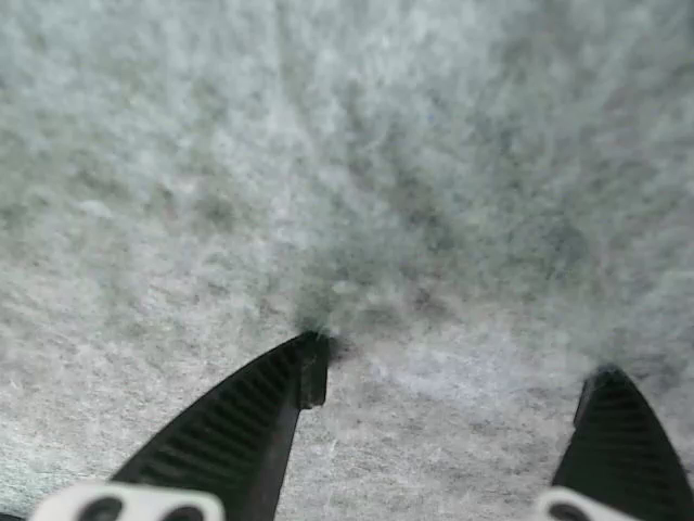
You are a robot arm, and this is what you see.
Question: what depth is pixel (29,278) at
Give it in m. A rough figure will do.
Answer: Approximately 0.11 meters

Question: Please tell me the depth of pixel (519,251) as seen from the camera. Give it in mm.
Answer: Approximately 84 millimeters

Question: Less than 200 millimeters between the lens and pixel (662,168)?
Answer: Yes

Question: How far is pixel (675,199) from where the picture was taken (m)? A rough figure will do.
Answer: Approximately 0.07 meters

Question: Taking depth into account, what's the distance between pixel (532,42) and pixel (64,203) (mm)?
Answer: Approximately 82 millimeters

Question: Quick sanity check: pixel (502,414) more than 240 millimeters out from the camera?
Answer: No

